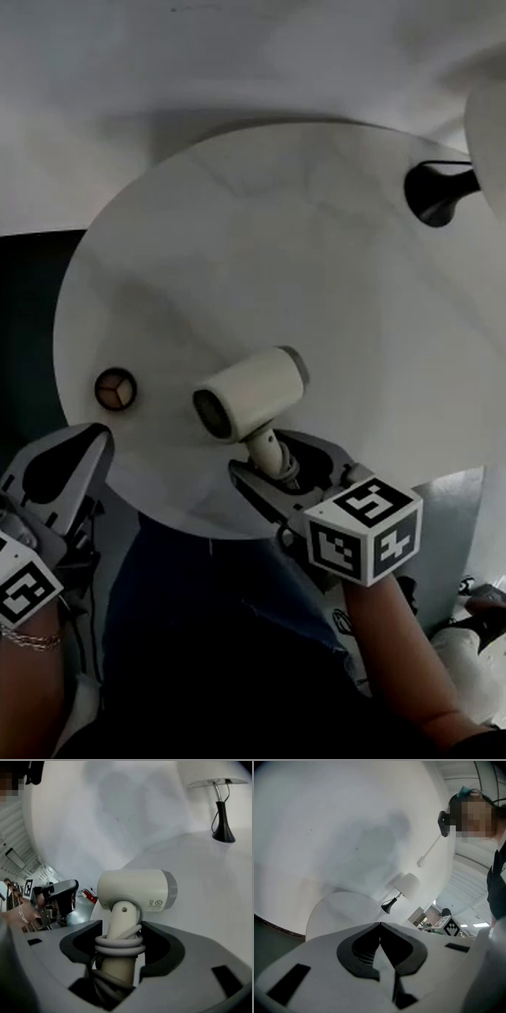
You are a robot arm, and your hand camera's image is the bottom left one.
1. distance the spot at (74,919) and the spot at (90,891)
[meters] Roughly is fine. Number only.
1.31
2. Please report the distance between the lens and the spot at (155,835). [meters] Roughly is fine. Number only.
0.35
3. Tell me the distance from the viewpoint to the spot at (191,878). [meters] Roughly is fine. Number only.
0.16
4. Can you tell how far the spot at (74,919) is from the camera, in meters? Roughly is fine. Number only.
1.99
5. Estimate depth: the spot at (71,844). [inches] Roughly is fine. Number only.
25
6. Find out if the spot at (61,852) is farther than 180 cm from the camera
No.
